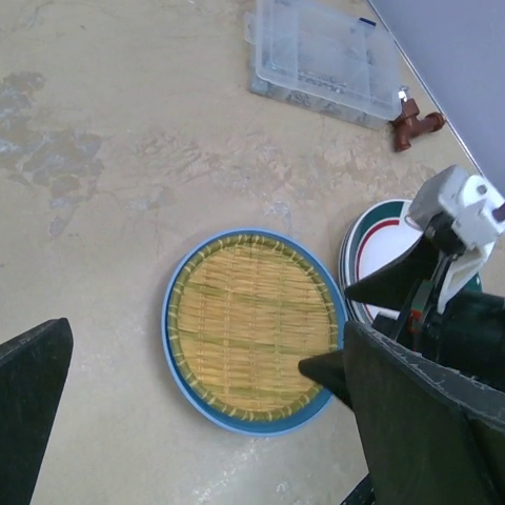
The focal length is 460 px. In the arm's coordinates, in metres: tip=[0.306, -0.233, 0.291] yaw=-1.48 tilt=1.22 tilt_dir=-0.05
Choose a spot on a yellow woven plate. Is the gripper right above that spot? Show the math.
Yellow woven plate: pixel (250, 310)
Where the gripper would land: (102, 387)
Gap right in the image ~ 0.134 m
Gap up in the image ~ 0.076 m
Image right, in the arm's axes = (cos(yaw), sin(yaw)) = (cos(-1.48), sin(-1.48)) = (0.091, -0.996)
Image up, in the arm's axes = (-sin(yaw), cos(yaw)) = (0.996, 0.091)
Move = gap right * image right + gap up * image up = 0.134 * (0.091, -0.996) + 0.076 * (0.996, 0.091) = (0.088, -0.127) m
Goal = tip + move = (0.306, -0.233) + (0.088, -0.127) = (0.394, -0.360) m
Distance to move = sqrt(0.088**2 + (-0.127)**2) = 0.155 m
Lined up (within 0.02 m)? 0.155 >= 0.02, so no
